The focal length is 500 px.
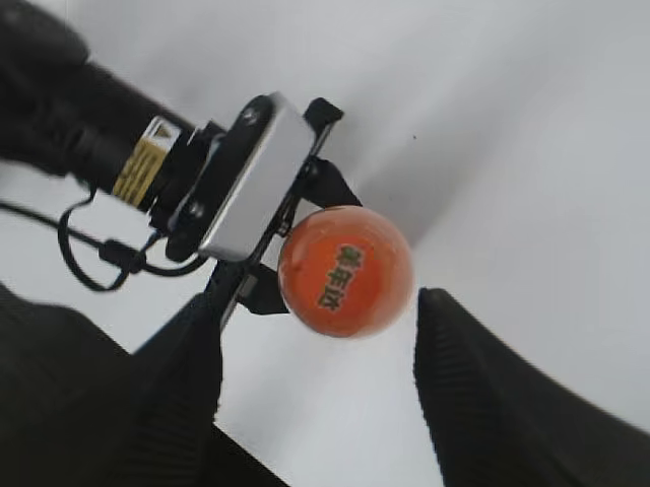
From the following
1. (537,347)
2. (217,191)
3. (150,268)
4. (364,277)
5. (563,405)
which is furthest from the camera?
(537,347)

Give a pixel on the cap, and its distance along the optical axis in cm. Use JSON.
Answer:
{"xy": [345, 270], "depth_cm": 16.4}

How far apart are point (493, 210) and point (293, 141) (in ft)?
0.76

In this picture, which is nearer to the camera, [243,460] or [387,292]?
[387,292]

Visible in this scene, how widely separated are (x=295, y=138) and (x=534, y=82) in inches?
10.47

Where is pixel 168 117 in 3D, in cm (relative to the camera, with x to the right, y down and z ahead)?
(-8.5, -5.8, 26.8)

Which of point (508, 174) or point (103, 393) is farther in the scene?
point (508, 174)

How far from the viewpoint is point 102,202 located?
0.43 meters

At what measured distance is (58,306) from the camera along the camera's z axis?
1.395 feet

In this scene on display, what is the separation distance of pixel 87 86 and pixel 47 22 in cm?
3.4

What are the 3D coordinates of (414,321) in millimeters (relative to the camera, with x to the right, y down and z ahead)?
(69, 76, 394)

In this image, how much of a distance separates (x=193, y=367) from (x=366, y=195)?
1.059 ft

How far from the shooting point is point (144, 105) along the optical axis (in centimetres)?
26.4

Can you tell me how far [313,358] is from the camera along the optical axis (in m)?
0.40

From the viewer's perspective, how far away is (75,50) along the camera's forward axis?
0.25 m

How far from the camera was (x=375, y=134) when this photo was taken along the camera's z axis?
40.9 cm

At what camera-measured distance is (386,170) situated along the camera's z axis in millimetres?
406

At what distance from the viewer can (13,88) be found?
9.01 inches
